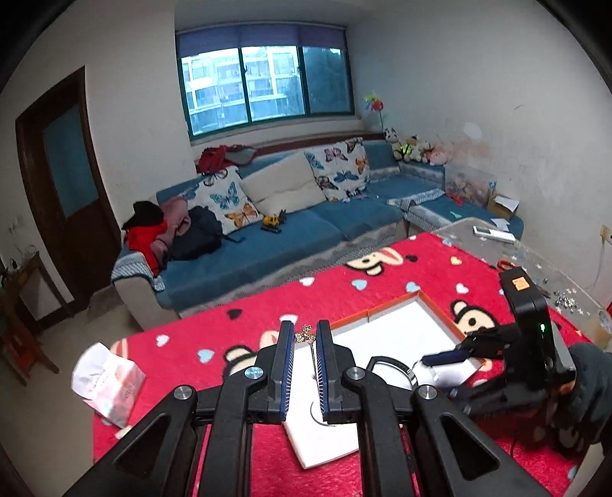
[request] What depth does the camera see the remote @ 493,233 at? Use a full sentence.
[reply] The estimated depth of the remote @ 493,233 from the camera is 57.8 centimetres.
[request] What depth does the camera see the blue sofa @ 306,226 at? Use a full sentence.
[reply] The estimated depth of the blue sofa @ 306,226 from the camera is 146.4 centimetres.
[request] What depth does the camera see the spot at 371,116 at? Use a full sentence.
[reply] The estimated depth of the spot at 371,116 from the camera is 237.2 centimetres.
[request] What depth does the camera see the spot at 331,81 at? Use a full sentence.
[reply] The estimated depth of the spot at 331,81 from the camera is 227.5 centimetres.
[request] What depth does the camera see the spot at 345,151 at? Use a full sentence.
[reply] The estimated depth of the spot at 345,151 from the camera is 183.3 centimetres.
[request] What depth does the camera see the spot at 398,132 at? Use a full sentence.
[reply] The estimated depth of the spot at 398,132 from the camera is 211.9 centimetres.
